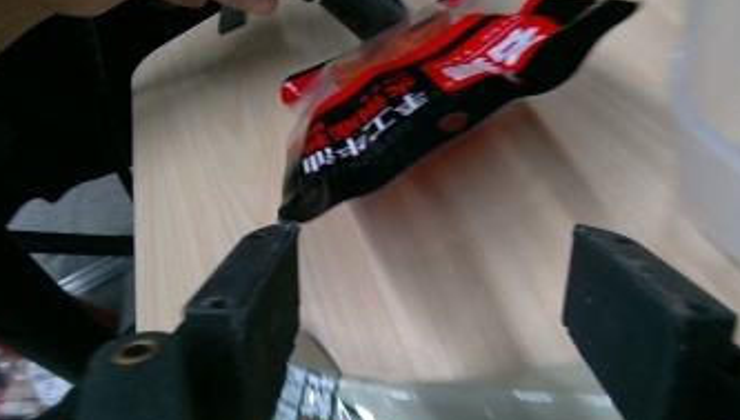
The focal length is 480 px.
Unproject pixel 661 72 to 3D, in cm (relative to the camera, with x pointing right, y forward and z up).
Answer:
(11.2, 18.2, 5.3)

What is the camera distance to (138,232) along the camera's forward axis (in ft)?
0.814

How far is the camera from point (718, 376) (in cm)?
6.4

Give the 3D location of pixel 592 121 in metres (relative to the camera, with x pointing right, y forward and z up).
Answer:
(0.085, 0.181, 0.034)

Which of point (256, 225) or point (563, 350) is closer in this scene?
point (563, 350)

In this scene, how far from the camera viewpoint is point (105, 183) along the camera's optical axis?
138.2 centimetres

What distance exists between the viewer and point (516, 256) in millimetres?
163

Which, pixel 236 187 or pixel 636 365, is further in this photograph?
pixel 236 187

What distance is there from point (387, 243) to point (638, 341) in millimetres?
120

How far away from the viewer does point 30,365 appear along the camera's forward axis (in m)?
1.039

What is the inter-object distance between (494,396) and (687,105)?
9.4 cm

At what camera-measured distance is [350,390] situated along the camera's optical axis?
135mm

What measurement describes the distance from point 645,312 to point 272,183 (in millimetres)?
185

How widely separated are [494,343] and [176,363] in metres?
0.110

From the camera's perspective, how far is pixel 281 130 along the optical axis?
0.828ft

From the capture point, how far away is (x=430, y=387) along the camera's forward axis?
132 mm

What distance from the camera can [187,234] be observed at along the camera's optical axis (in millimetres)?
234

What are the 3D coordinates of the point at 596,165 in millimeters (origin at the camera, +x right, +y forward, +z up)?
(81, 170, 16)

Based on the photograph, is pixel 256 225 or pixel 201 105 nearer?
pixel 256 225

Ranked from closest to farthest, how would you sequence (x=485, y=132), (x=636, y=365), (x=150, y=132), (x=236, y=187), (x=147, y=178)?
(x=636, y=365) → (x=485, y=132) → (x=236, y=187) → (x=147, y=178) → (x=150, y=132)

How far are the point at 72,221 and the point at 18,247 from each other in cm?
117.1

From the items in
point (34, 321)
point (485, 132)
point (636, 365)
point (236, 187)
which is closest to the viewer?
point (636, 365)

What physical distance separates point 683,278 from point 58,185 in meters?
1.358
